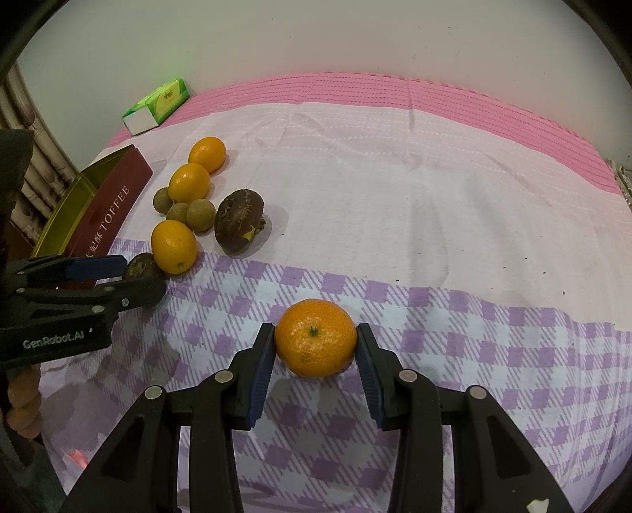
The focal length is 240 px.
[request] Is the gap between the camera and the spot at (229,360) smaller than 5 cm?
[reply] no
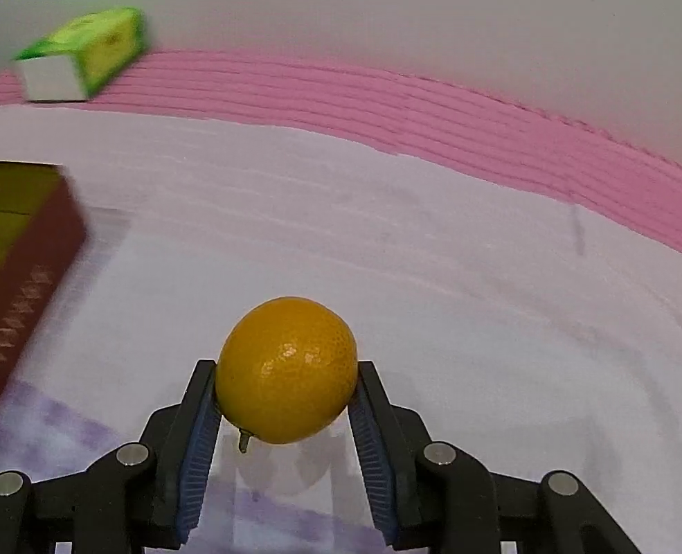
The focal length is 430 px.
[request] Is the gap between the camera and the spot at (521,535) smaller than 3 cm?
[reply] no
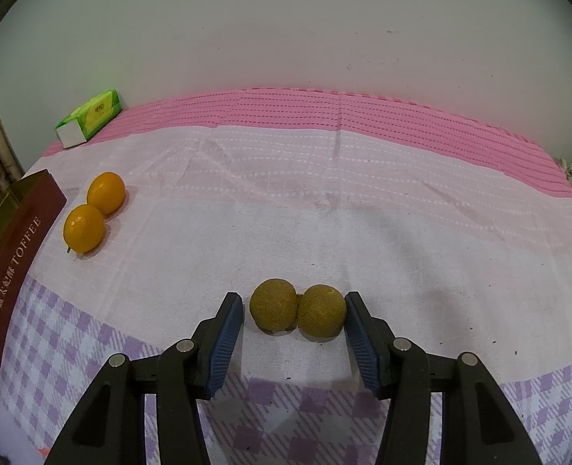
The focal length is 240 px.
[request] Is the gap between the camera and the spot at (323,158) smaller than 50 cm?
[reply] yes
